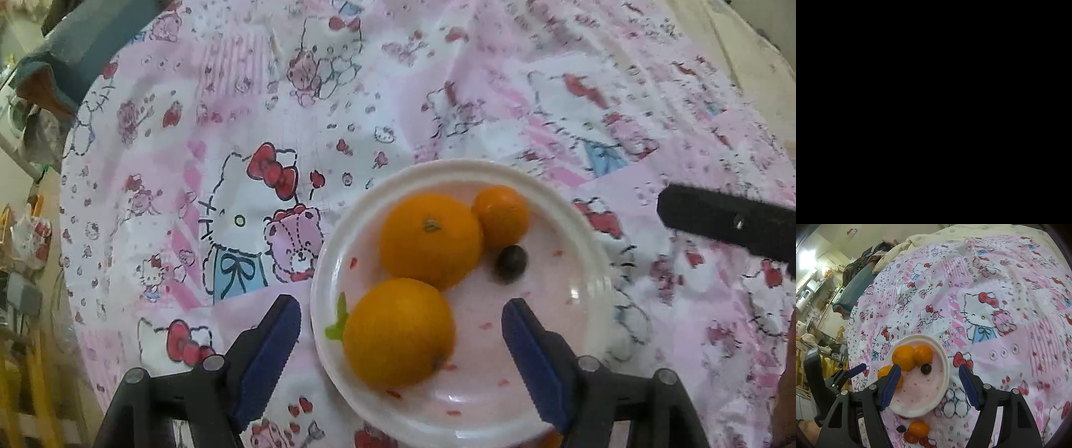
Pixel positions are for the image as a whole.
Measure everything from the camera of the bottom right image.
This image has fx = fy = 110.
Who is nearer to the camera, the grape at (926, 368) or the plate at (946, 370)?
plate
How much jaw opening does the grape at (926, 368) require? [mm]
25
